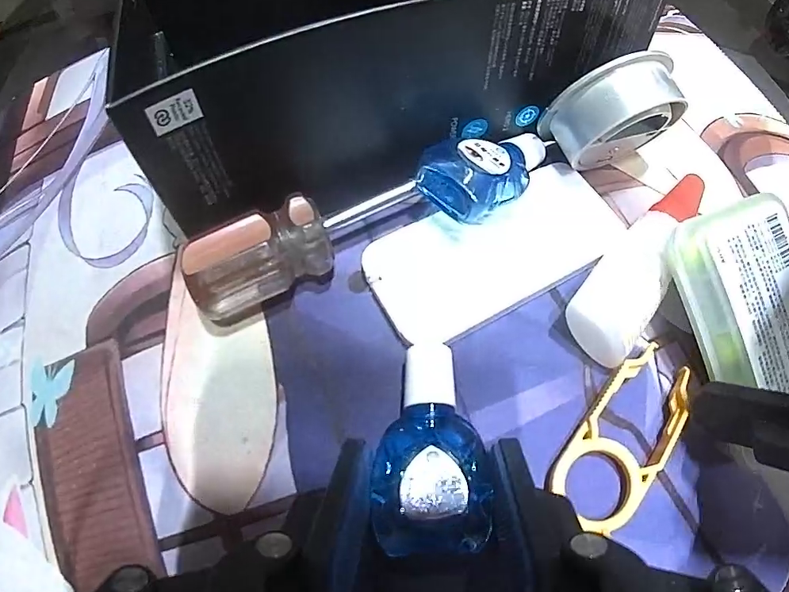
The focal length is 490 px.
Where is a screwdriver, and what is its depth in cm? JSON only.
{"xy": [258, 264], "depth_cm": 13.0}
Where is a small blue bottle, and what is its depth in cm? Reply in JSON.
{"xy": [429, 481], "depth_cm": 11.1}
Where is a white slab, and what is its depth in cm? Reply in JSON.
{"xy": [483, 268], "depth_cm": 14.9}
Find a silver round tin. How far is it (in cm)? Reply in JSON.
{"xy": [618, 109], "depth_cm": 13.1}
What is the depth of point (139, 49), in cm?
12.4
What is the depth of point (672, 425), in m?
0.13
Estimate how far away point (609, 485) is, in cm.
12.9
